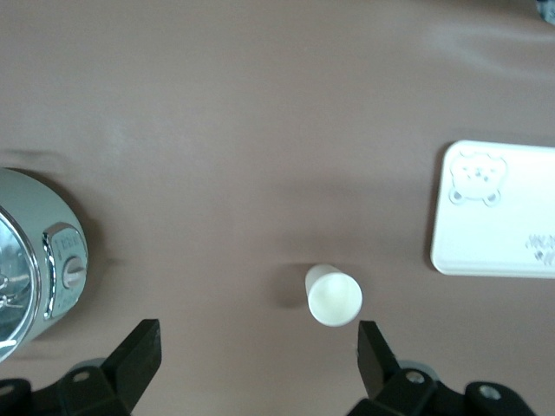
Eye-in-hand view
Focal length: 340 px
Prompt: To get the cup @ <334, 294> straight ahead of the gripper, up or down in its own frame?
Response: down

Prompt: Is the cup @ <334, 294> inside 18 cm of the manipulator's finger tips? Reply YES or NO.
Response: NO

